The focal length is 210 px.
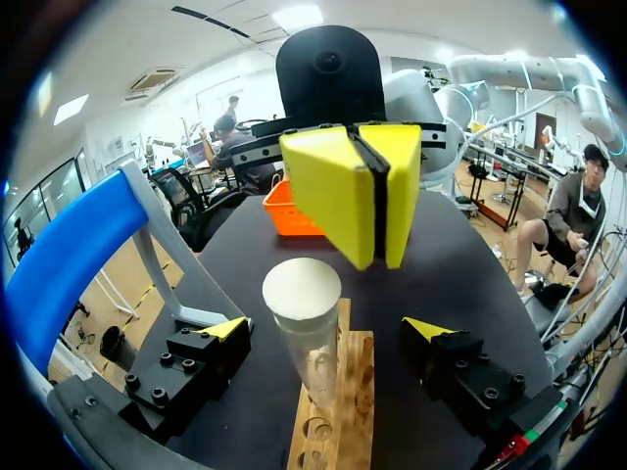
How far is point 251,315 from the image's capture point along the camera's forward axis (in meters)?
0.305

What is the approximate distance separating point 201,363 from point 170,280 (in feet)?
6.572

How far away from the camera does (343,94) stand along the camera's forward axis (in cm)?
10.5

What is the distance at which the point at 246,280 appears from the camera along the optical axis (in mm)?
370

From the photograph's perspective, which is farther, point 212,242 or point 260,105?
point 260,105

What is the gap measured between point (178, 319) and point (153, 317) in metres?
1.467

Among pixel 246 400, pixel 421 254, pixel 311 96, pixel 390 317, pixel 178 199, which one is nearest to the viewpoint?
pixel 311 96

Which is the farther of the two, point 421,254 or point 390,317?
point 421,254

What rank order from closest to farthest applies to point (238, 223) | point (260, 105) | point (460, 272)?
point (460, 272) < point (238, 223) < point (260, 105)

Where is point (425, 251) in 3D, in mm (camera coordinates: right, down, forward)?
(209, 13, 389)

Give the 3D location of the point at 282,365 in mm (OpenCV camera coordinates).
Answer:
(-53, 158, 236)

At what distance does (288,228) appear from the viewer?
0.459 meters

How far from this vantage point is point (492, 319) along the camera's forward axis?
0.771 feet

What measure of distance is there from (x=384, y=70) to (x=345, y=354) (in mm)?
5590

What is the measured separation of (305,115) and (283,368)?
0.273 meters

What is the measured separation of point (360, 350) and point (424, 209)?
0.441 m

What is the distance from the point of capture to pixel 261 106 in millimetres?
4192

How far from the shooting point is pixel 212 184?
2567 mm

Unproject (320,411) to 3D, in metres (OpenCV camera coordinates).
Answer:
(-0.002, 0.130, 0.124)

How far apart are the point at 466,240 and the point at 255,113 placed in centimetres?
552.5

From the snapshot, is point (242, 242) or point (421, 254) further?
point (242, 242)

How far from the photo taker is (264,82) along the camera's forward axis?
381.4 cm

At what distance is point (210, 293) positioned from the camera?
22.7cm
